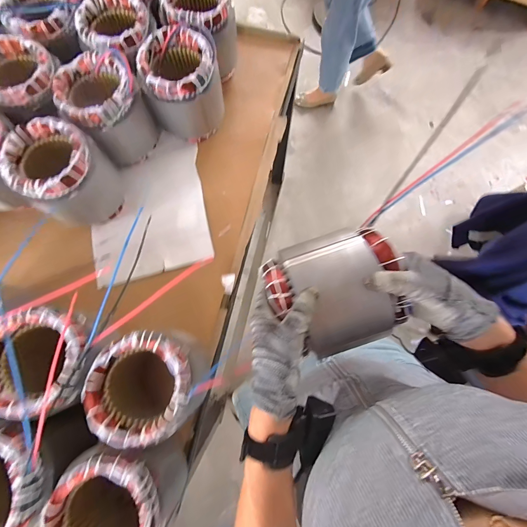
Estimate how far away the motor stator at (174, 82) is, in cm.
60.1
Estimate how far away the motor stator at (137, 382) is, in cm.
44.8
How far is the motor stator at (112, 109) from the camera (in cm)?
58.0
